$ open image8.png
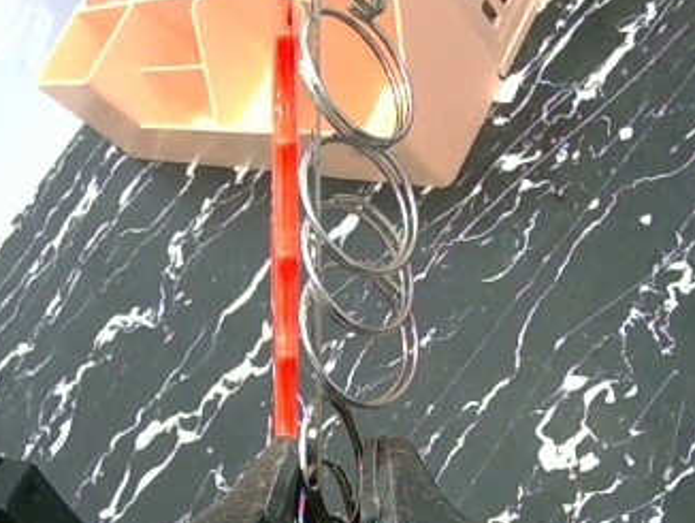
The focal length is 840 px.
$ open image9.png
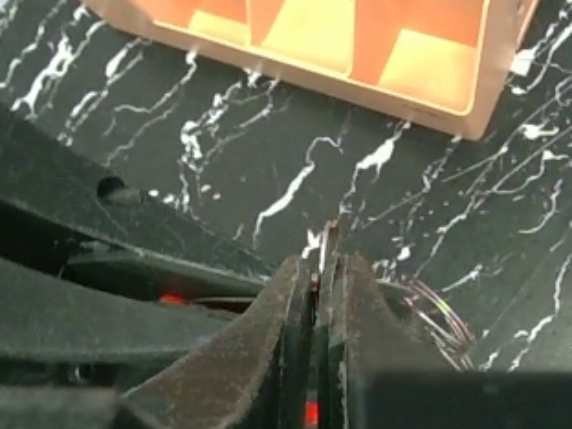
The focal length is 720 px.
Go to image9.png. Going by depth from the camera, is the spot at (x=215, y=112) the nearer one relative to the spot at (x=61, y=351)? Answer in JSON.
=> {"estimate": false}
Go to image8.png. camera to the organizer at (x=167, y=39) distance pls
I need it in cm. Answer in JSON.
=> {"estimate_cm": 56.2}
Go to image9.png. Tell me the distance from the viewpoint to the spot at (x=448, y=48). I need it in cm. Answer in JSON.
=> {"estimate_cm": 46.6}
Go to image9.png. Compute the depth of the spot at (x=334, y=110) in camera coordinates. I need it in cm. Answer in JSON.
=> {"estimate_cm": 49.4}
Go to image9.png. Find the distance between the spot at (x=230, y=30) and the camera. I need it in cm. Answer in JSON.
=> {"estimate_cm": 53.4}
